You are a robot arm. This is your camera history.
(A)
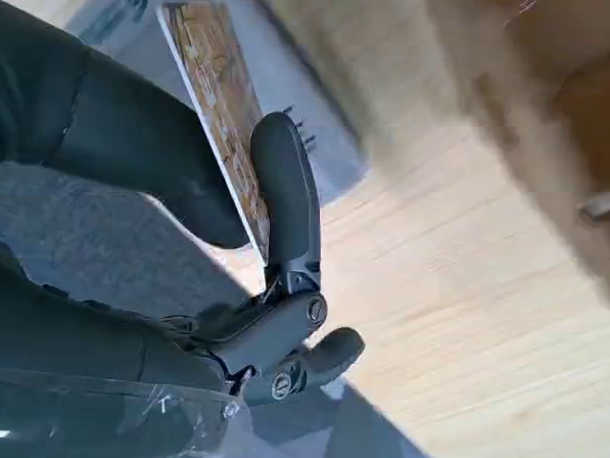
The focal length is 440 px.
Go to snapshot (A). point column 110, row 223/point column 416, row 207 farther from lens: Point column 110, row 223
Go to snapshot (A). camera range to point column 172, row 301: 5.1 ft
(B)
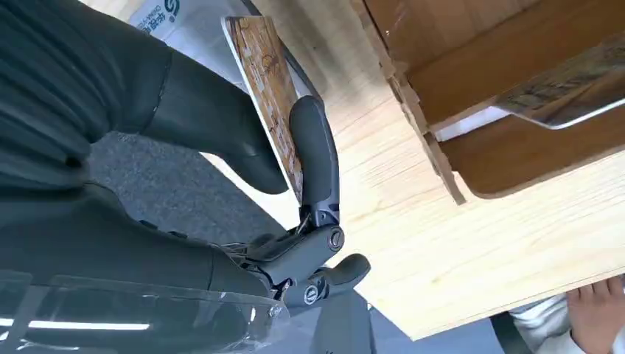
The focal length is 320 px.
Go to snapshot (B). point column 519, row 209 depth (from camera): 1.1 ft
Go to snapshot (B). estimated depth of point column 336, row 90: 0.8 ft
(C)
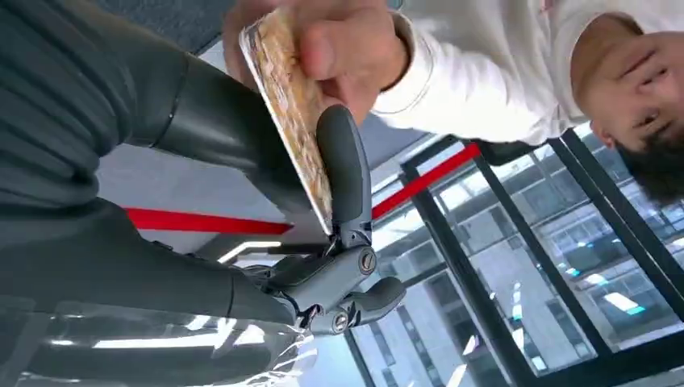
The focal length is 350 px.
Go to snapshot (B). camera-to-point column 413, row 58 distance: 0.5 ft
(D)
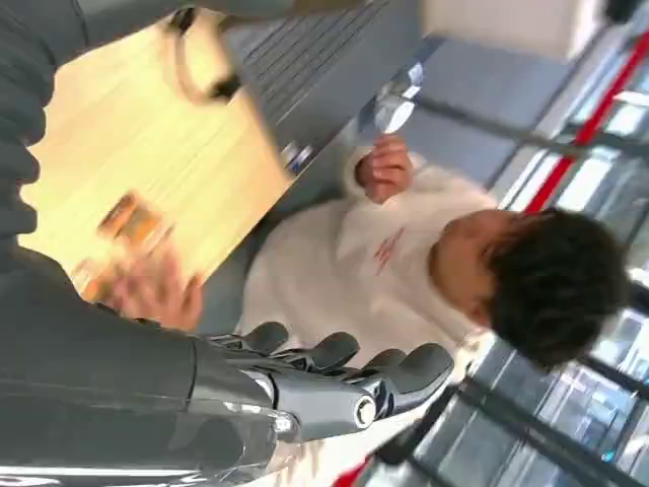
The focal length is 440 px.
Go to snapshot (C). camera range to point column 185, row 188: 7.9 ft
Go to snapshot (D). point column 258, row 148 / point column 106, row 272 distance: 0.8 ft
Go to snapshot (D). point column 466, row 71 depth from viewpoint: 8.2 ft
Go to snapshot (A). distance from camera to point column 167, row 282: 4.9 ft
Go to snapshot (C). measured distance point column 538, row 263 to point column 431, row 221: 3.3 ft
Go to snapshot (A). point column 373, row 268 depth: 0.9 ft
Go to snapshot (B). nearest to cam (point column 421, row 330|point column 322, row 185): Point column 322, row 185
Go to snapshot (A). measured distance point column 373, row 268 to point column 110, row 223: 4.1 ft
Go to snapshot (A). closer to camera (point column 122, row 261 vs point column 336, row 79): Point column 336, row 79
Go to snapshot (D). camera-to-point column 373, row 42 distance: 2.3 ft
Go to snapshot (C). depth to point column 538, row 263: 9.8 ft
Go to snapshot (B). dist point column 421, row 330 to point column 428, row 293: 0.3 ft
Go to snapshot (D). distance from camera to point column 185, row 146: 1.7 ft
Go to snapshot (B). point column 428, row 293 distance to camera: 1.4 ft
